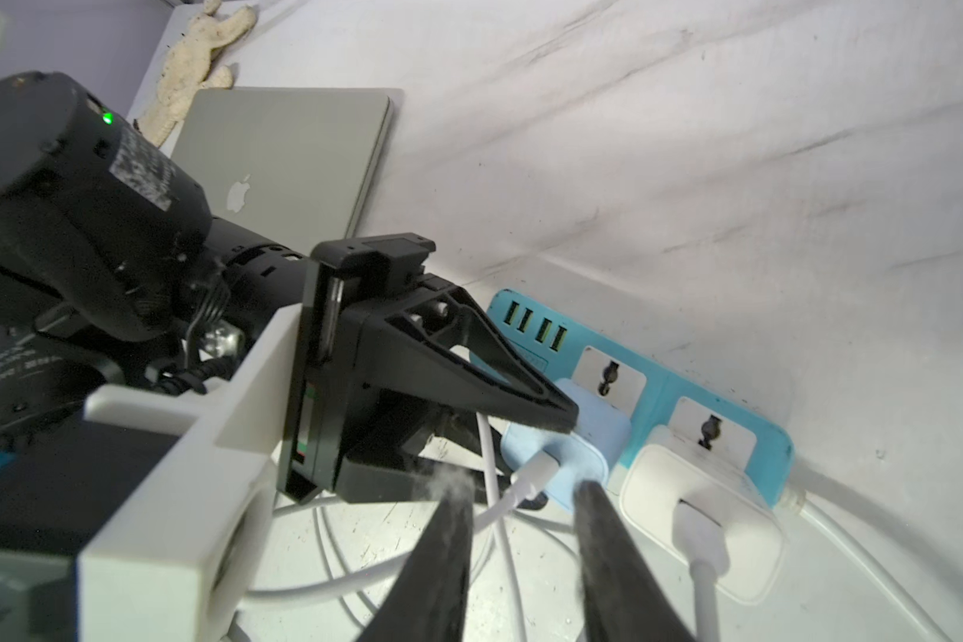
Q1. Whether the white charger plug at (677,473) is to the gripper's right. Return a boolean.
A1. true

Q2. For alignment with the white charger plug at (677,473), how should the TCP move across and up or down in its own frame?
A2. right: 52 mm and down: 25 mm

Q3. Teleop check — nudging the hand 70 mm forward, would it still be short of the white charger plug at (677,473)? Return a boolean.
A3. false

